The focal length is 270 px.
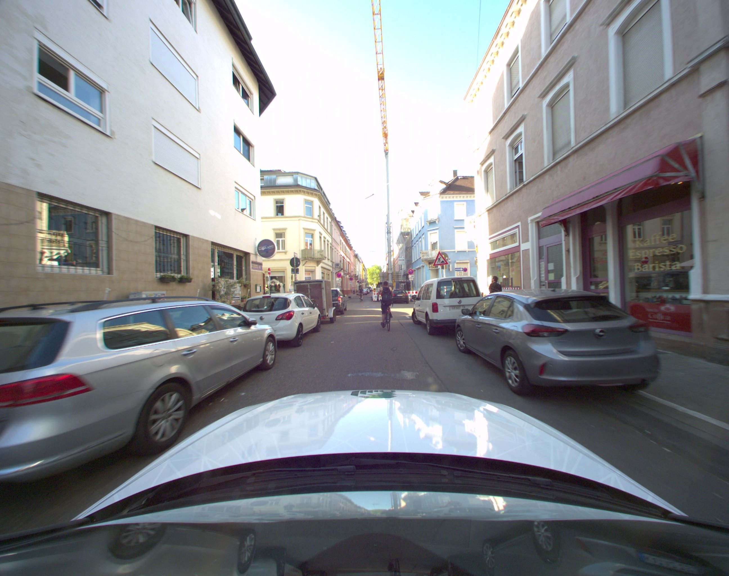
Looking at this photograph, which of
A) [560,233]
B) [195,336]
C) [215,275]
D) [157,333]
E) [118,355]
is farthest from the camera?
[215,275]

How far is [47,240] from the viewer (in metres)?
5.32

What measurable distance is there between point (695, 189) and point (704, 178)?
19 centimetres

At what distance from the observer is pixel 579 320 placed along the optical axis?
11.3 feet

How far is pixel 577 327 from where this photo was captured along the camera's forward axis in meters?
3.41

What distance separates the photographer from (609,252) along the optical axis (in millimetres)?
6743

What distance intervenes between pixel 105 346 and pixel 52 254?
5.13 meters

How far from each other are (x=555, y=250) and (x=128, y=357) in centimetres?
1065

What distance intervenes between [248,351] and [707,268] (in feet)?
25.7

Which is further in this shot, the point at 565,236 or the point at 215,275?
the point at 215,275

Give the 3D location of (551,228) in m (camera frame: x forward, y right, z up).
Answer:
(9.16, 6.10, 1.90)

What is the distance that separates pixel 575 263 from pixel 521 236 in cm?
298

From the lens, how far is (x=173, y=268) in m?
9.02

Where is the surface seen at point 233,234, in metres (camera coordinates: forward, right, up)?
(11.96, -5.97, 2.22)

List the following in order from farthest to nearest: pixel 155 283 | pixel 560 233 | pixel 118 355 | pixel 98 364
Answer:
pixel 560 233
pixel 155 283
pixel 118 355
pixel 98 364

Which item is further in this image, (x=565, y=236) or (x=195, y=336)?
(x=565, y=236)

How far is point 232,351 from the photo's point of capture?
3996mm

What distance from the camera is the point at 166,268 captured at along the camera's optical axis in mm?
9051

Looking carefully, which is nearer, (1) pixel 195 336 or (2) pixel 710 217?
(1) pixel 195 336

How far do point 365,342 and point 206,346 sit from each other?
14.9ft

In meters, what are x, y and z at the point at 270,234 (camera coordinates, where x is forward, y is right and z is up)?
(28.87, -10.51, 5.43)

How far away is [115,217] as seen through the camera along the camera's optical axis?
6506 mm

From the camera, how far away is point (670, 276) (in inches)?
237
